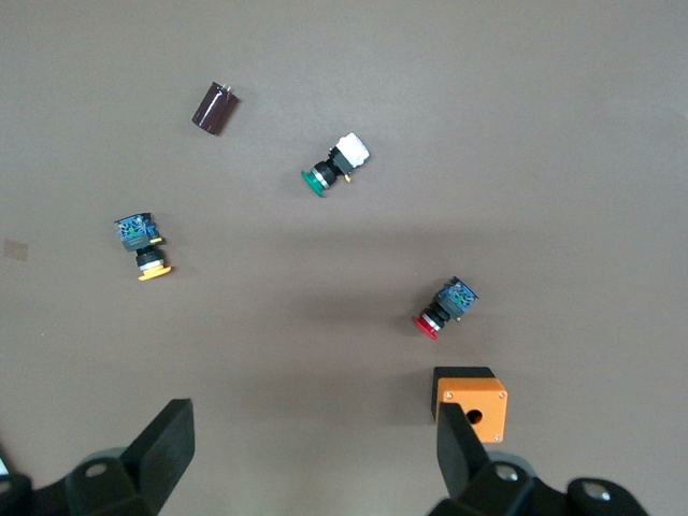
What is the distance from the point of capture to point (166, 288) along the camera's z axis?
539 mm

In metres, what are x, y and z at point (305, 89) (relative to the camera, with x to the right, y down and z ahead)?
(-0.048, -0.198, 0.483)

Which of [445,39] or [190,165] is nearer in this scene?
[445,39]

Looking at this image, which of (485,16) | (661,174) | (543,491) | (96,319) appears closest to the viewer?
(543,491)

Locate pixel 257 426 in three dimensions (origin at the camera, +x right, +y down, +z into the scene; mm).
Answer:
(-125, 234, 582)

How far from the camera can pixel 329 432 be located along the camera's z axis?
583mm

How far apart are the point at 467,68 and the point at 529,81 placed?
0.07 meters

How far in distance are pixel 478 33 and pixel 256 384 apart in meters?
0.52

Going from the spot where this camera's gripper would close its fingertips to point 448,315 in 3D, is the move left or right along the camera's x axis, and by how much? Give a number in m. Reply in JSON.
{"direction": "right", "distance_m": 0.138}

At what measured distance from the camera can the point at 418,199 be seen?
51.0 centimetres

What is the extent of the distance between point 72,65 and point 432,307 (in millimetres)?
518

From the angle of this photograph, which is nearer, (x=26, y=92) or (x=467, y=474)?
(x=467, y=474)

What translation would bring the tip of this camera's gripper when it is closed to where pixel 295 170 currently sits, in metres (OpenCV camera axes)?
(-0.052, -0.168, 0.340)

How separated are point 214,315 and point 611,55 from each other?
1.876 ft

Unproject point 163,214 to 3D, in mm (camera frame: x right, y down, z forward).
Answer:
(-228, -56, 517)

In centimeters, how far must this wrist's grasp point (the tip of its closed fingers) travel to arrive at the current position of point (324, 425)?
45.1

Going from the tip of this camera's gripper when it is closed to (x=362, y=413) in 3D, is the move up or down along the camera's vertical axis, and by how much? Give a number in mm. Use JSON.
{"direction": "down", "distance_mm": 153}

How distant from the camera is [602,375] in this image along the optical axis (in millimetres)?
560

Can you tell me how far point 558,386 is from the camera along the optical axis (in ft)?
1.85

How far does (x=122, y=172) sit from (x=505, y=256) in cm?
48.8

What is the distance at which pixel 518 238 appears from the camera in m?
0.52

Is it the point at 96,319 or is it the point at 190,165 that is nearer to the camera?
the point at 190,165

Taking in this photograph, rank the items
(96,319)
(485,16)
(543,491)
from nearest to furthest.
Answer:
(543,491) < (485,16) < (96,319)

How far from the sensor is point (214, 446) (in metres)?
0.59

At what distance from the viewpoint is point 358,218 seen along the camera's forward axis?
516 mm

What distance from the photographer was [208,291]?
1.768ft

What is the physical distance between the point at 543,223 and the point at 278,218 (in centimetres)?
32.9
